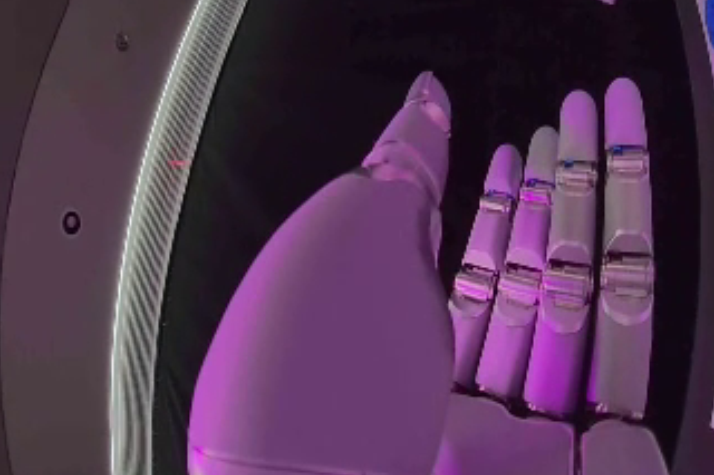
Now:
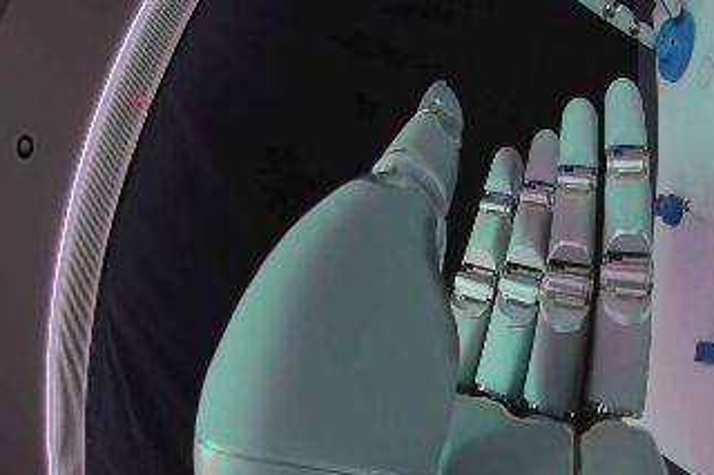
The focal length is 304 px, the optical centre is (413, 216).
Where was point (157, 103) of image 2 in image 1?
[197, 162]
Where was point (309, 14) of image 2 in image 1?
[336, 50]
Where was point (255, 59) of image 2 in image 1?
[288, 104]
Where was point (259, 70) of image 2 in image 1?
[294, 114]
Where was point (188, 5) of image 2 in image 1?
[215, 63]
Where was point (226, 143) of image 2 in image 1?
[270, 192]
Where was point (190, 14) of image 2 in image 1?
[218, 71]
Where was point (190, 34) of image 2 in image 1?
[221, 90]
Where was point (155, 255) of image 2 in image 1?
[210, 310]
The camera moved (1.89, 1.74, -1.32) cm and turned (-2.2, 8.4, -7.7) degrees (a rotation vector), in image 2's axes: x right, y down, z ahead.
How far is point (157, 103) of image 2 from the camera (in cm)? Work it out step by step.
Same point in image 1: (197, 162)
Lens distortion: too large to triangulate
Depth by eye ~ 97.2 cm
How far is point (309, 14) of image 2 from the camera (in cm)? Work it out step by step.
Same point in image 1: (336, 50)
Lens distortion: too large to triangulate
Depth by eye ~ 83.0 cm
